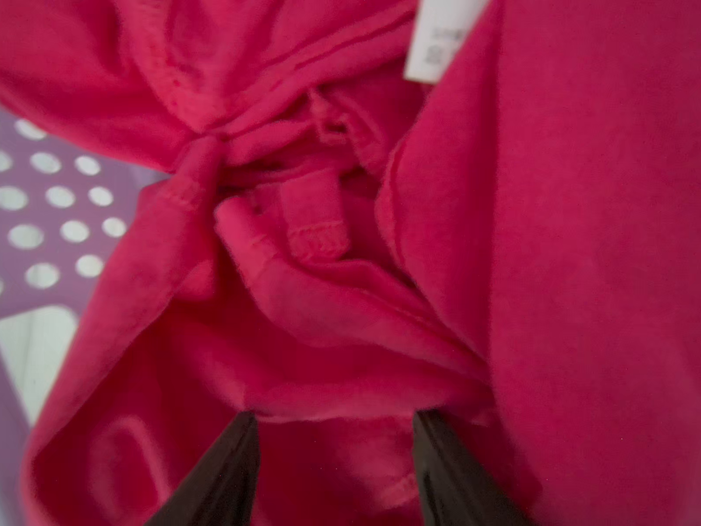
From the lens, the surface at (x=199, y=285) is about 0.09 meters away.
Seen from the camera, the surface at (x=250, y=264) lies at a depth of 0.08 meters.
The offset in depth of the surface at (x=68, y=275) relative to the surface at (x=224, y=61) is 0.02 meters.
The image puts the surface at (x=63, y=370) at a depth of 0.08 meters.
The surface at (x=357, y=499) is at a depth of 0.09 meters.
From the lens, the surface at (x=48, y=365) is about 0.22 meters away.
